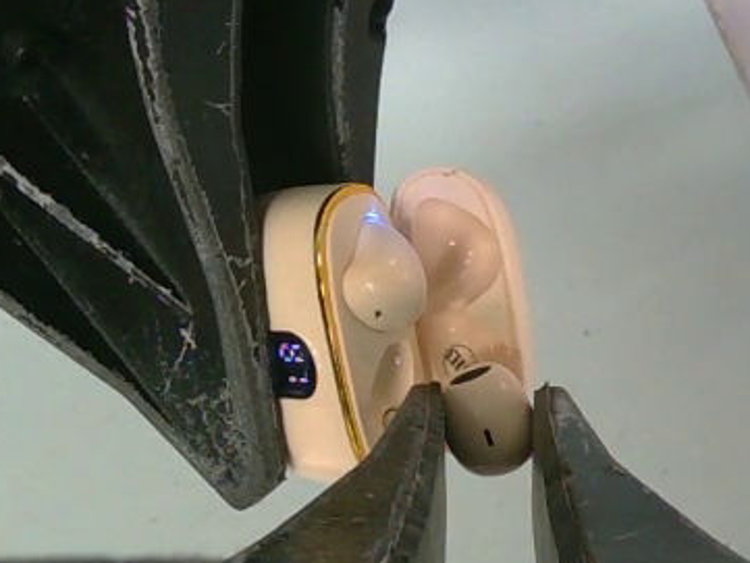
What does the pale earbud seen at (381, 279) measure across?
1.3 cm
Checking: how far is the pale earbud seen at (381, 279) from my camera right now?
14.1 cm
